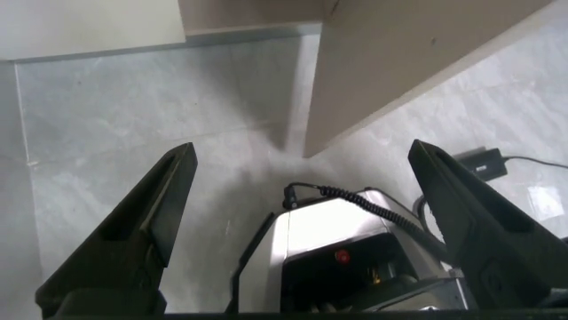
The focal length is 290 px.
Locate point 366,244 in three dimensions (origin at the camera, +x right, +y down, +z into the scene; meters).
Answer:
(0.172, 0.170, 0.606)

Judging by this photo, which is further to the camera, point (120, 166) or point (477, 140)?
point (477, 140)

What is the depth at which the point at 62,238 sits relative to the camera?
0.680 m

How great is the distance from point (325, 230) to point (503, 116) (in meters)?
0.899

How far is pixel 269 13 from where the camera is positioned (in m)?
0.759

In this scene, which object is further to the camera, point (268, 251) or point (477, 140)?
point (477, 140)

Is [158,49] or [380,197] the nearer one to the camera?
[380,197]

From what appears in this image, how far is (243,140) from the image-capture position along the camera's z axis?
0.799 metres

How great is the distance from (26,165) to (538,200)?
1547mm

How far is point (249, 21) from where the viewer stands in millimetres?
745

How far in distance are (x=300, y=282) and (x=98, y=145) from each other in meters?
0.577

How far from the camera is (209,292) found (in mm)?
757

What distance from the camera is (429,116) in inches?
37.78

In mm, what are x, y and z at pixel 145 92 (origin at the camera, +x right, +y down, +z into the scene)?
(-356, -181, 742)

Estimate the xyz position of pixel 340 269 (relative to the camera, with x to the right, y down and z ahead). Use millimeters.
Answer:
(115, 216, 589)

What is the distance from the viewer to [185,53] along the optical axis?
772 mm

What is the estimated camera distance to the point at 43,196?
2.214 ft

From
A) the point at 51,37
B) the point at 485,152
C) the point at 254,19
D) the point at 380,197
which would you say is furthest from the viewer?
the point at 485,152

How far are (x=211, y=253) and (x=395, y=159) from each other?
0.618 metres

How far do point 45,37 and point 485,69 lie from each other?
1.258 m

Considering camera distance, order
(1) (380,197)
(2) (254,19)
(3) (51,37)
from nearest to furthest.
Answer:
(3) (51,37) → (1) (380,197) → (2) (254,19)

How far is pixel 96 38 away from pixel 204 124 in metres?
0.312

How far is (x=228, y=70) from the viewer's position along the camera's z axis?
80.0 cm
